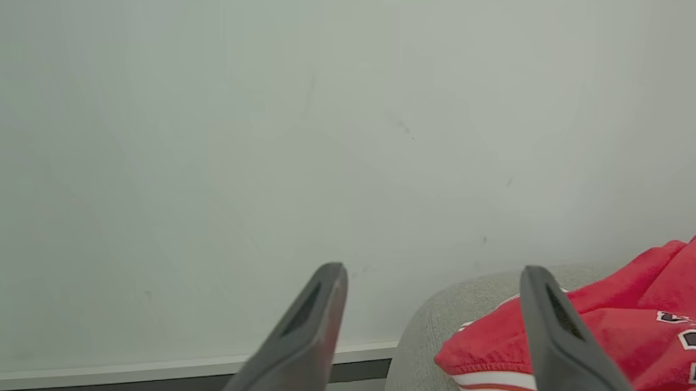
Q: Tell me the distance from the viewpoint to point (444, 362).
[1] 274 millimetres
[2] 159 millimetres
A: 1
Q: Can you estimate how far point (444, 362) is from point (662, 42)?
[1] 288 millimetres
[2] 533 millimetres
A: 2
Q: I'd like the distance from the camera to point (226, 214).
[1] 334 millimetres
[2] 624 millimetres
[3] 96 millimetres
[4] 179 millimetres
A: 2
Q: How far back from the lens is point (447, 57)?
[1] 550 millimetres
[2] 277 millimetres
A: 1
